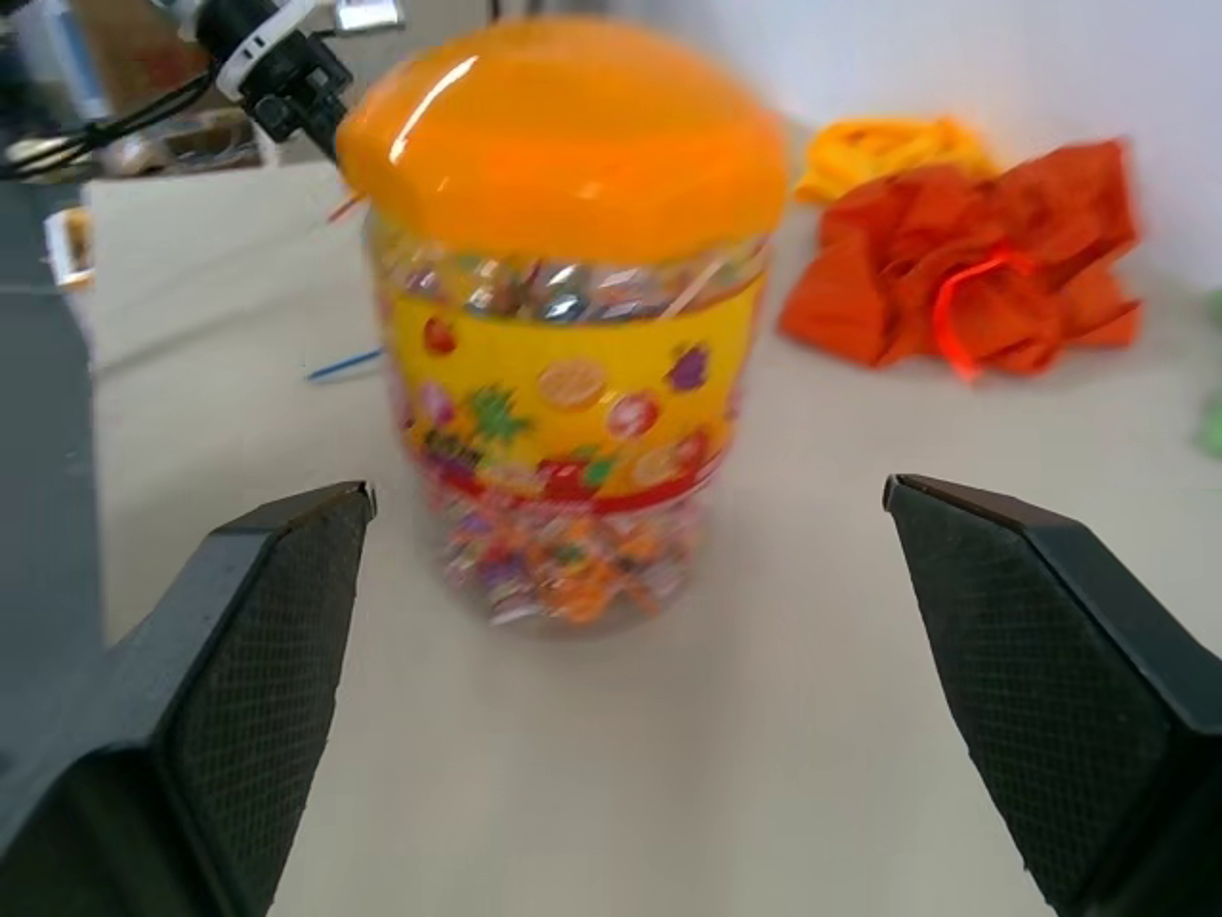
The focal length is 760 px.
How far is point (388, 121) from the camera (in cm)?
20.5
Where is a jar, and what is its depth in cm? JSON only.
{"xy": [569, 180], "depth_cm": 19.0}
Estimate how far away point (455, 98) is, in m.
0.20
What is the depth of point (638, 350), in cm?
22.1
